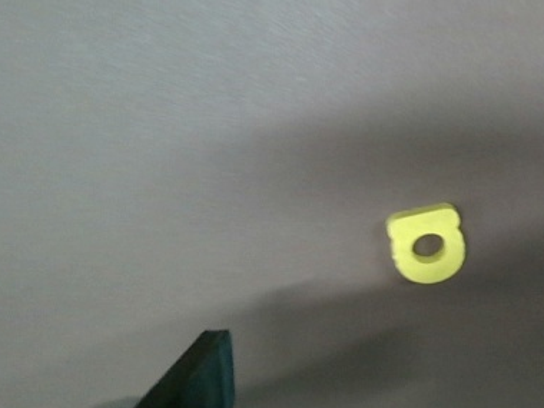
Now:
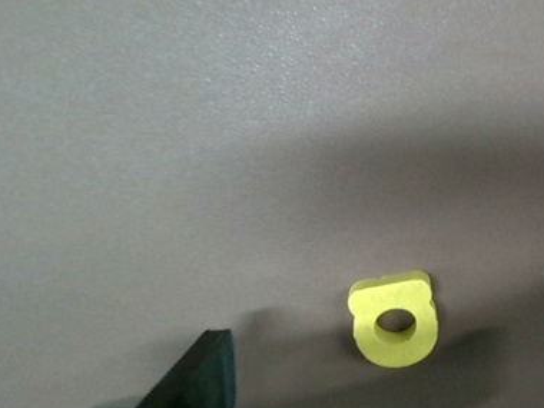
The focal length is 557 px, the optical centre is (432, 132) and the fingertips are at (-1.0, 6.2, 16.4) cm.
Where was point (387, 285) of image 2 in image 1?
[420, 214]
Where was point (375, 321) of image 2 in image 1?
[412, 245]
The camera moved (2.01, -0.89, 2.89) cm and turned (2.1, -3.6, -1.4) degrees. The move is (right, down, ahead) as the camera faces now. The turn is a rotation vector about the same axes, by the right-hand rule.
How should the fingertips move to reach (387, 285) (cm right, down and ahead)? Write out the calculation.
In image 1: (420, 214)
Lens distortion: small
With the camera's turn undone = (420, 214) rotated by (-2.1, 3.6, 1.4) degrees = (453, 235)
Parallax in x = 453 - 387 = 66 px
Pixels from centre = 453 - 432 = 21 px
Depth = (focal length · move right - pixels from centre · move ahead) / parallax = (557 · 2.01 - 21 · 2.89) / 66 = (1119.57 - 60.69) / 66 = 1058.88 / 66 = 16.0 cm
Right of the camera = (x - centre x) · depth / focal length = (387 - 432) · 16.0 / 557 = -1.3 cm
Down from the camera = (y - centre y) · depth / focal length = (285 - 132) · 16.0 / 557 = 4.4 cm
Offset = (right, down, depth) - fingertips = (-1.3, 4.4, 16.0) - (-1.0, 6.2, 16.4) = (-0.3, -1.8, -0.4) cm
Would closing now pinch that exact spot? no
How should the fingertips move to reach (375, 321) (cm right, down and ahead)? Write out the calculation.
In image 1: (412, 245)
Lens distortion: small
With the camera's turn undone = (412, 245) rotated by (-2.1, 3.6, 1.4) degrees = (444, 266)
Parallax in x = 444 - 375 = 69 px
Pixels from centre = 444 - 432 = 12 px
Depth = (focal length · move right - pixels from centre · move ahead) / parallax = (557 · 2.01 - 12 · 2.89) / 69 = (1119.57 - 34.68) / 69 = 1084.89 / 69 = 15.7 cm
Right of the camera = (x - centre x) · depth / focal length = (375 - 432) · 15.7 / 557 = -1.6 cm
Down from the camera = (y - centre y) · depth / focal length = (321 - 132) · 15.7 / 557 = 5.3 cm
Offset = (right, down, depth) - fingertips = (-1.6, 5.3, 15.7) - (-1.0, 6.2, 16.4) = (-0.6, -0.9, -0.7) cm
Would closing now pinch that exact spot? yes
